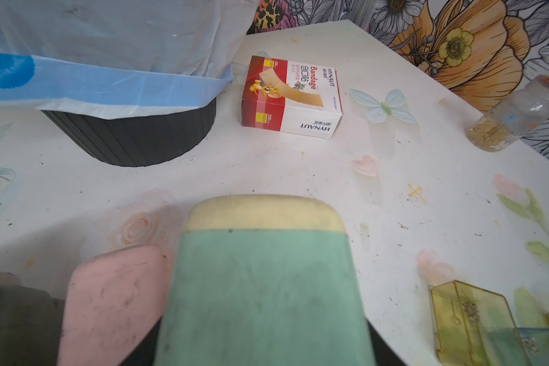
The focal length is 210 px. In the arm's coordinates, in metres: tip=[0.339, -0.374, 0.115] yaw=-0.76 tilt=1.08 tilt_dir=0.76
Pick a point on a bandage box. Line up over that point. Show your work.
Bandage box: pixel (289, 98)
Going straight down, the gripper lands at: (264, 291)
Gap right in the image ≈ 0.041 m
Gap up in the image ≈ 0.224 m
Image right, in the arm's axes = (cos(yaw), sin(yaw)) = (cos(-0.76), sin(-0.76)) = (0.725, -0.689)
Image up, in the arm's axes = (-sin(yaw), cos(yaw)) = (0.689, 0.725)
Move = gap right × image right + gap up × image up = 0.041 × (0.725, -0.689) + 0.224 × (0.689, 0.725) = (0.184, 0.134) m
Goal = tip + move = (0.339, -0.374) + (0.184, 0.134) = (0.523, -0.240) m
Distance to move = √(0.184² + 0.134²) = 0.228 m
Lined up before moving (within 0.02 m)? 0.228 ≥ 0.02, so no
